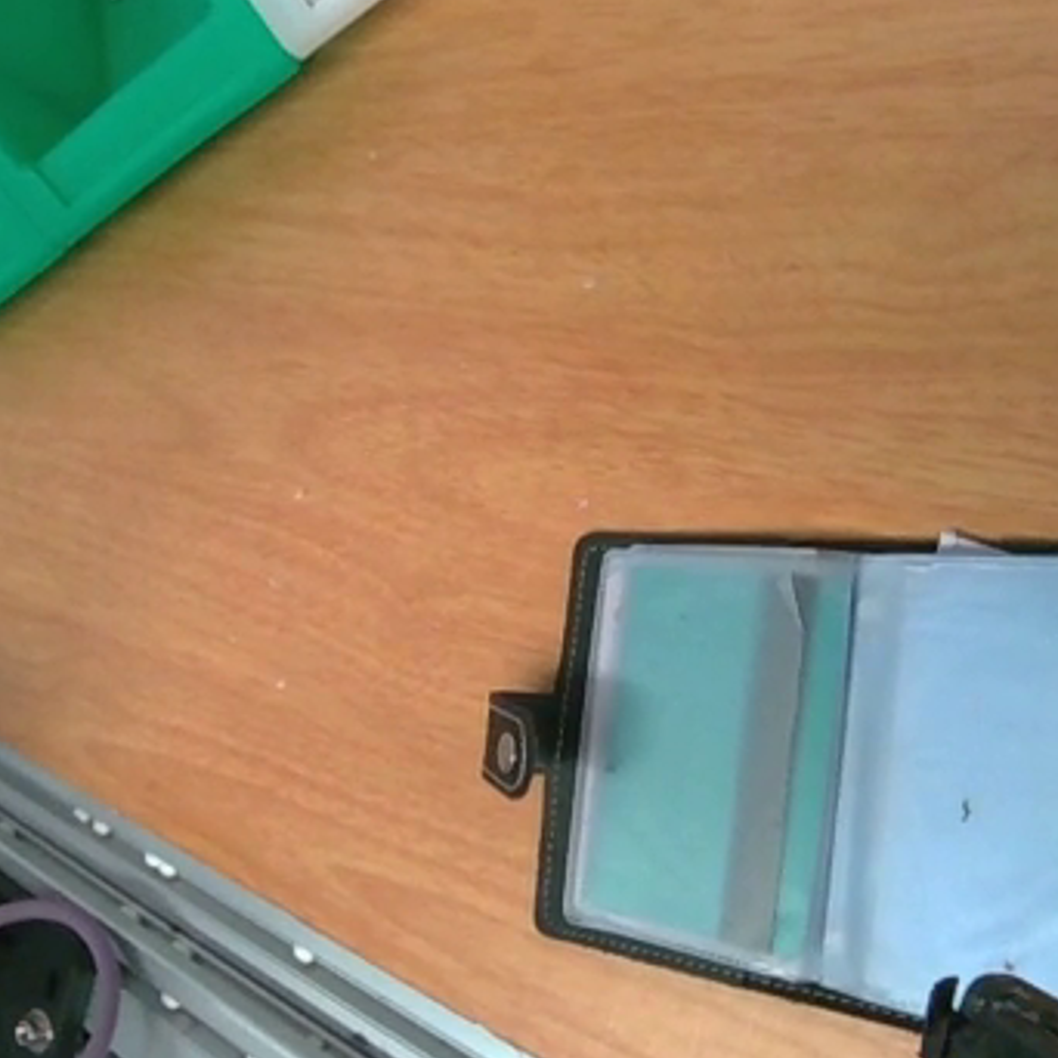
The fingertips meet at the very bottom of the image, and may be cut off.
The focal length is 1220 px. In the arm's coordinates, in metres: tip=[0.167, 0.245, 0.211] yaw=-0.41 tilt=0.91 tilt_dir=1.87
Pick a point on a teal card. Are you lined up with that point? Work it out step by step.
Teal card: pixel (691, 744)
Spot straight below the gripper: (993, 922)
Offset right in the image ≈ -0.062 m
Offset up in the image ≈ 0.038 m
Image right, in the arm's axes = (cos(yaw), sin(yaw)) = (cos(-0.41), sin(-0.41)) = (0.917, -0.399)
Image up, in the arm's axes = (-sin(yaw), cos(yaw)) = (0.399, 0.917)
Move = offset right × image right + offset up × image up = -0.062 × (0.917, -0.399) + 0.038 × (0.399, 0.917) = (-0.042, 0.060) m
New position = tip + move = (0.167, 0.245) + (-0.042, 0.060) = (0.125, 0.305) m
Distance to move = √((-0.042)² + 0.060²) = 0.073 m
Lined up (within 0.02 m)? 0.073 ≥ 0.02, so no
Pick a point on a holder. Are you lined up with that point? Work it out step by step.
Holder: pixel (923, 774)
Spot straight below the gripper: (993, 922)
Offset right in the image ≈ -0.011 m
Offset up in the image ≈ 0.029 m
Image right, in the arm's axes = (cos(yaw), sin(yaw)) = (cos(-0.41), sin(-0.41)) = (0.917, -0.399)
Image up, in the arm's axes = (-sin(yaw), cos(yaw)) = (0.399, 0.917)
Move = offset right × image right + offset up × image up = -0.011 × (0.917, -0.399) + 0.029 × (0.399, 0.917) = (0.001, 0.031) m
New position = tip + move = (0.167, 0.245) + (0.001, 0.031) = (0.168, 0.276) m
Distance to move = √(0.001² + 0.031²) = 0.031 m
Lined up (within 0.02 m)? 0.031 ≥ 0.02, so no
